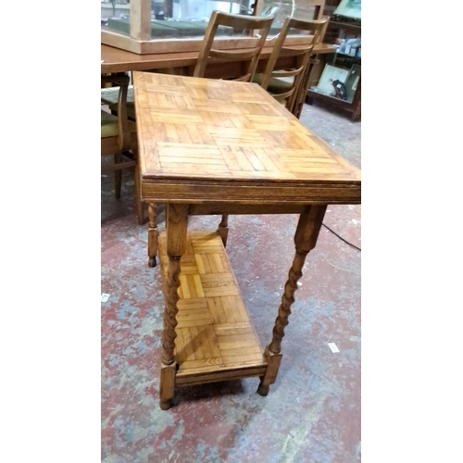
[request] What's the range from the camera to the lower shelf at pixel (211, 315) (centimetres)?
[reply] 190cm
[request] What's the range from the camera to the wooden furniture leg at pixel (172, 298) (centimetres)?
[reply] 152cm
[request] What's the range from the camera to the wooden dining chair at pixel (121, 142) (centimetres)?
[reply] 228cm
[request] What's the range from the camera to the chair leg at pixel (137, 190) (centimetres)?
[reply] 240cm
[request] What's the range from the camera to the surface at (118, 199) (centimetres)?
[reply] 270cm
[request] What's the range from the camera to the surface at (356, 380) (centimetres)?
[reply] 192cm
